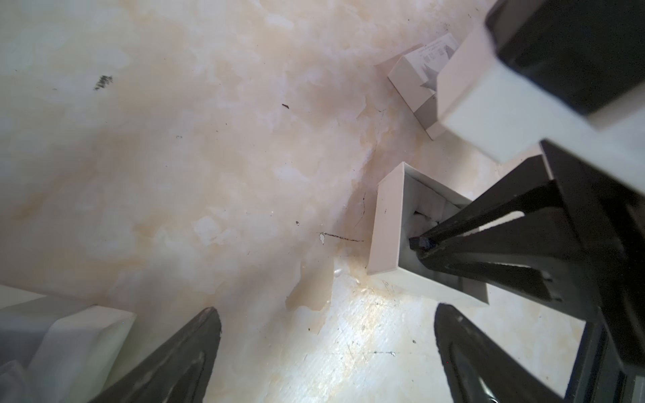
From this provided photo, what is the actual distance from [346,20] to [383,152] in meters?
0.135

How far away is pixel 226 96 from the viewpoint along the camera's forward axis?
6.82 inches

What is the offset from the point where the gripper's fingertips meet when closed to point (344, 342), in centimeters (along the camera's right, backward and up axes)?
(1.3, -5.9, -4.6)

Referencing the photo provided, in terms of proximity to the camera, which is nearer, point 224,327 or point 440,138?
point 224,327

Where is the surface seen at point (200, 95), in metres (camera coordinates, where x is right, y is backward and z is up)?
(-0.093, -0.168, 0.067)

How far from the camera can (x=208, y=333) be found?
0.088 meters

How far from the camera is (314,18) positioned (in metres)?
0.215

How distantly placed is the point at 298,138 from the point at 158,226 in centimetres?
11.0

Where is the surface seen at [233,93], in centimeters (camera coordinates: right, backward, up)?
(-7.1, -17.5, 7.2)

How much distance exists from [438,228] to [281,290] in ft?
0.367

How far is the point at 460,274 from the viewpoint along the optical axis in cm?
14.4

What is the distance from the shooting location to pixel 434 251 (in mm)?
145

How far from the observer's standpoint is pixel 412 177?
0.169m

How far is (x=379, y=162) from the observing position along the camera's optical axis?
7.75 inches

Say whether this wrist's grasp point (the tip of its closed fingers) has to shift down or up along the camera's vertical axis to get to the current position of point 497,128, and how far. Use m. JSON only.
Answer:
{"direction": "up", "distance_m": 0.067}

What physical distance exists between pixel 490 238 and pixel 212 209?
0.164 meters

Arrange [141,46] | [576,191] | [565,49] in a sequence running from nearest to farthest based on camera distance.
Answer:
[565,49] < [576,191] < [141,46]

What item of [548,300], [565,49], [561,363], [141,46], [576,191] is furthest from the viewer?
[561,363]

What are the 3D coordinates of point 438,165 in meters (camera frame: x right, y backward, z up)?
(0.107, -0.215, 0.024)

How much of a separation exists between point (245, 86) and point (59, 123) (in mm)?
115

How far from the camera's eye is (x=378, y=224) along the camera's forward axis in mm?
162

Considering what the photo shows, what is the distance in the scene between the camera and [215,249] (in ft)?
0.481

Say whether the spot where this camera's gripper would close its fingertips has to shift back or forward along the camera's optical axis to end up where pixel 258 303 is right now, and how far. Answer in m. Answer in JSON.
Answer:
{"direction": "forward", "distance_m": 0.051}

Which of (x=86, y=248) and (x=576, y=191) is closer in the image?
(x=576, y=191)

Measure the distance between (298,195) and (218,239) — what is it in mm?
61

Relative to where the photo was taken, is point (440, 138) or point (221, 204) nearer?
point (221, 204)

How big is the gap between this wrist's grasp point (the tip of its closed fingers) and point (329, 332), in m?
0.070
